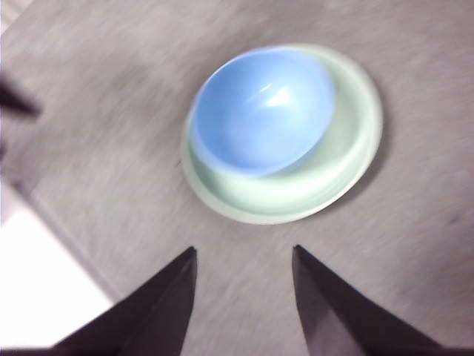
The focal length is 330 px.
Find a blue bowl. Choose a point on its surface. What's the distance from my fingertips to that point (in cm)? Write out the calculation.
Where the fingertips would meet: at (245, 257), depth ~ 12.3 cm
Blue bowl: at (262, 110), depth ~ 36.8 cm
Forward = object depth - fingertip depth = 36.8 - 12.3 = 24.5 cm
Right of the fingertips ~ 2.1 cm
Down from the fingertips ~ -10.3 cm
Distance = sqrt(forward**2 + right**2 + down**2) = sqrt(24.5**2 + 2.1**2 + (-10.3)**2) = 26.7 cm
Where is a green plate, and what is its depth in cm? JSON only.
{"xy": [292, 194], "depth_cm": 32.9}
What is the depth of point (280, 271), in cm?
30.9
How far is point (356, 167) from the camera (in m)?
0.311
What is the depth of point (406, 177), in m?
0.305
